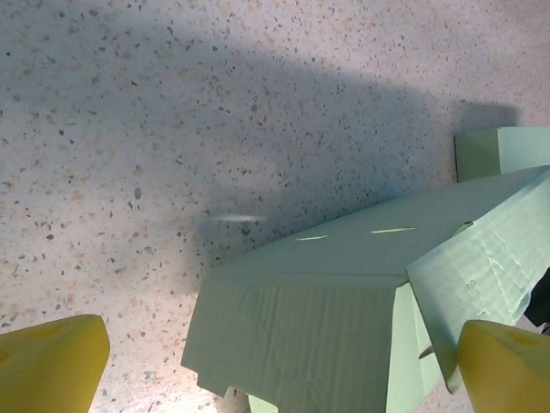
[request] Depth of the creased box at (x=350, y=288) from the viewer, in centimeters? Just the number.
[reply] 10.5
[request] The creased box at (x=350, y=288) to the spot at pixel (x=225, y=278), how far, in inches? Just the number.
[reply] 2.7
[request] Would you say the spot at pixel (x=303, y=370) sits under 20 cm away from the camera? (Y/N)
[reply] Y.
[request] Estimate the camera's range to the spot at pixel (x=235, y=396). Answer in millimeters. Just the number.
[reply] 203
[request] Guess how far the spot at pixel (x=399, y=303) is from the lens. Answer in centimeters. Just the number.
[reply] 9.5
